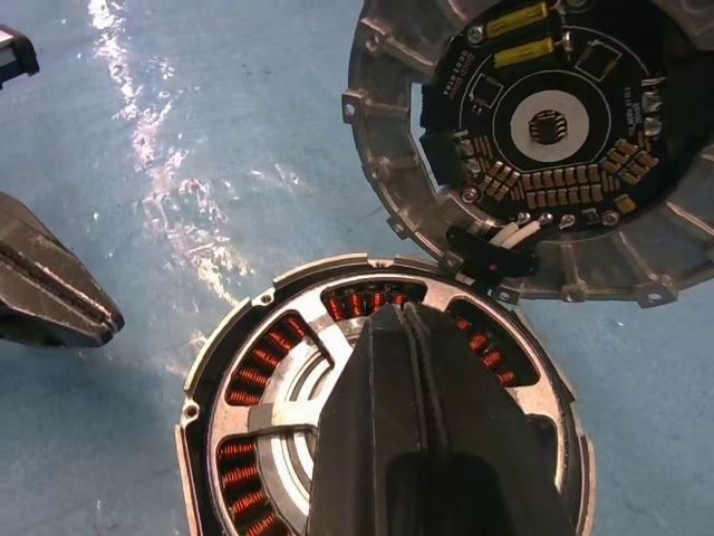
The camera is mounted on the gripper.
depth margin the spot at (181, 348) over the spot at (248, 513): 2.1 in.
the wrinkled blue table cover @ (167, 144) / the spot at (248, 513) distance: 7.0 in.
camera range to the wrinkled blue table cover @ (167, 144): 8.5 in.
